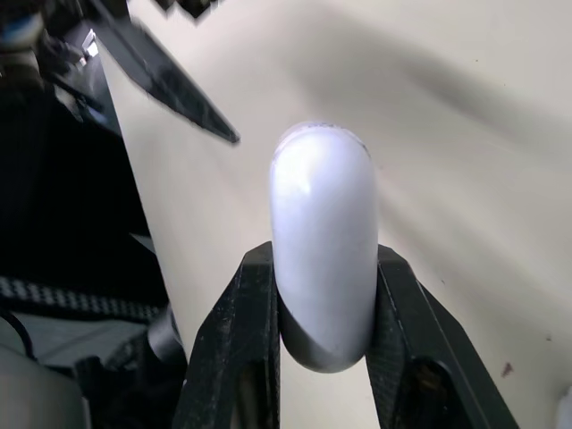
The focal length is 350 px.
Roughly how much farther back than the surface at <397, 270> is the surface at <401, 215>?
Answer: Just about 13.6cm.
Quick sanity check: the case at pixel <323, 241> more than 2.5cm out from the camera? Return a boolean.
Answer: True
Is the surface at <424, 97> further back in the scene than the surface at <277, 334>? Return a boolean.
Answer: True
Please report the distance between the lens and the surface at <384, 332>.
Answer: The camera is 6.7cm from the surface at <384, 332>.
